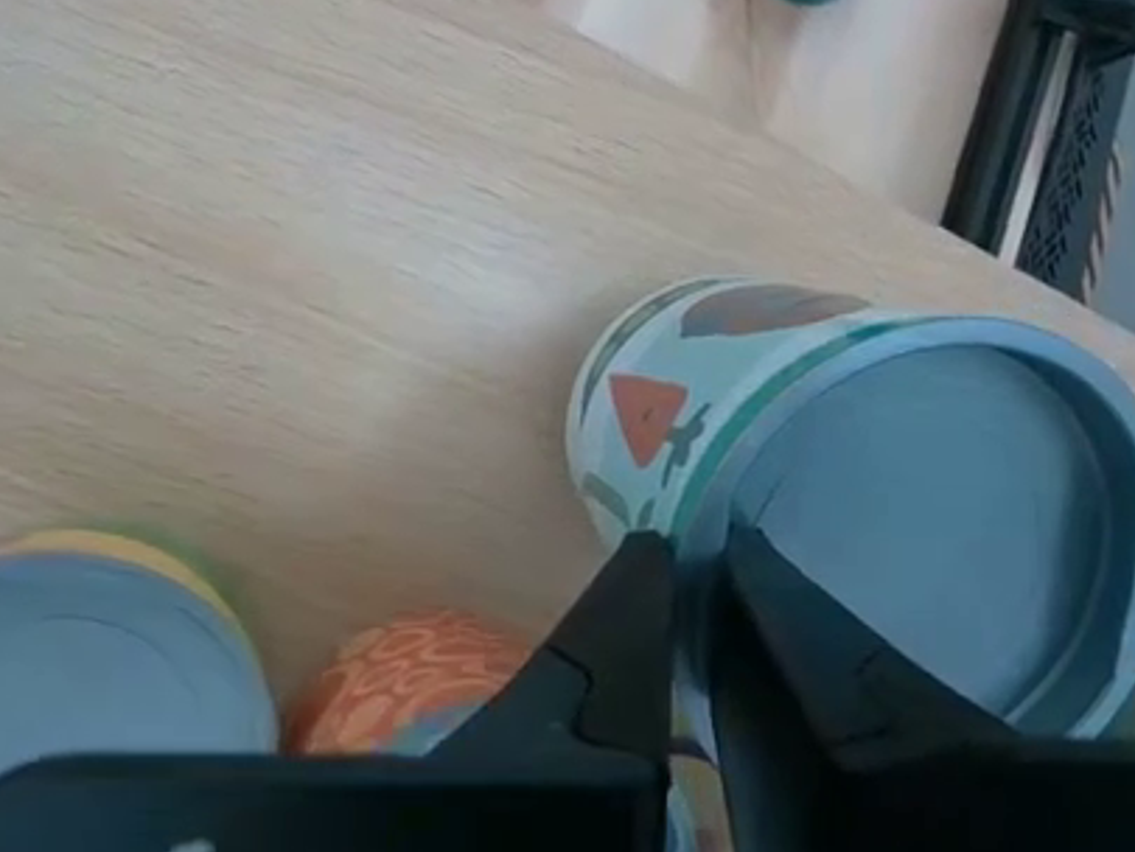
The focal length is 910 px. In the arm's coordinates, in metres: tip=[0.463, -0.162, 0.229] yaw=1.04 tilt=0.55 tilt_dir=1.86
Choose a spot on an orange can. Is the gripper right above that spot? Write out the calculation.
Orange can: at (416, 682)
Spot straight below the gripper: (501, 528)
Offset right in the image ≈ -0.020 m
Offset up in the image ≈ -0.022 m
Image right, in the arm's axes = (cos(yaw), sin(yaw)) = (cos(1.04), sin(1.04)) = (0.506, 0.862)
Image up, in the arm's axes = (-sin(yaw), cos(yaw)) = (-0.862, 0.506)
Move = offset right · image right + offset up · image up = -0.020 · (0.506, 0.862) + (-0.022) · (-0.862, 0.506) = (0.009, -0.028) m
Goal = tip + move = (0.463, -0.162) + (0.009, -0.028) = (0.472, -0.190) m
Length of the move = √(0.009² + (-0.028)²) = 0.029 m
Lined up (within 0.02 m)? 0.029 ≥ 0.02, so no
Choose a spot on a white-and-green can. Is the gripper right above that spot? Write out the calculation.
White-and-green can: at (912, 483)
Spot straight below the gripper: (501, 528)
Offset right in the image ≈ 0.030 m
Offset up in the image ≈ 0.011 m
Image right, in the arm's axes = (cos(yaw), sin(yaw)) = (cos(1.04), sin(1.04)) = (0.506, 0.862)
Image up, in the arm's axes = (-sin(yaw), cos(yaw)) = (-0.862, 0.506)
Move = offset right · image right + offset up · image up = 0.030 · (0.506, 0.862) + 0.011 · (-0.862, 0.506) = (0.006, 0.031) m
Goal = tip + move = (0.463, -0.162) + (0.006, 0.031) = (0.469, -0.131) m
Length of the move = √(0.006² + 0.031²) = 0.032 m
Lined up (within 0.02 m)? 0.032 ≥ 0.02, so no
